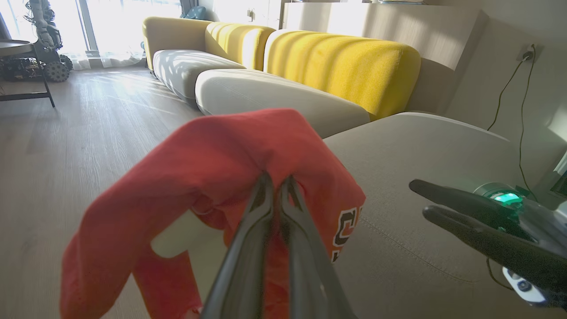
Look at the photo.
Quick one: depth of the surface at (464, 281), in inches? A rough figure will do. The depth is 14 in.
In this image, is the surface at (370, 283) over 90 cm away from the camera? No
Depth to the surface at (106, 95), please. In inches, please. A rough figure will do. It's 76 in away.
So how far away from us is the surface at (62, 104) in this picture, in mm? Depth: 1677 mm.
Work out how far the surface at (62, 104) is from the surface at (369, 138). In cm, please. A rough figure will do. It comes to 229 cm.
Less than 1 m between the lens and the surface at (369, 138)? Yes
